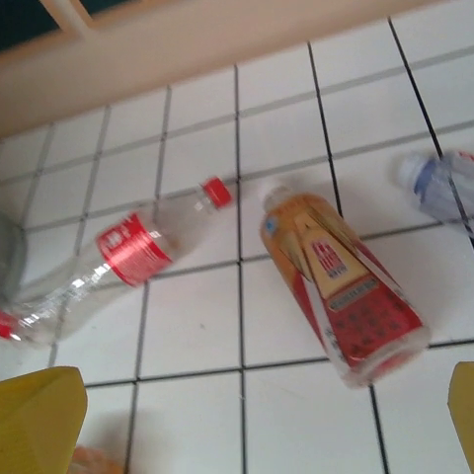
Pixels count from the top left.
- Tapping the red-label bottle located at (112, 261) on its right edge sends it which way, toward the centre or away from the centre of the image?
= away from the centre
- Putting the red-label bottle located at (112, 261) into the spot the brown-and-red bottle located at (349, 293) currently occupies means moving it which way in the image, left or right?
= right
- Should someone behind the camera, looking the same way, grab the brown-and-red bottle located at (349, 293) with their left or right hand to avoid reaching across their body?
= right
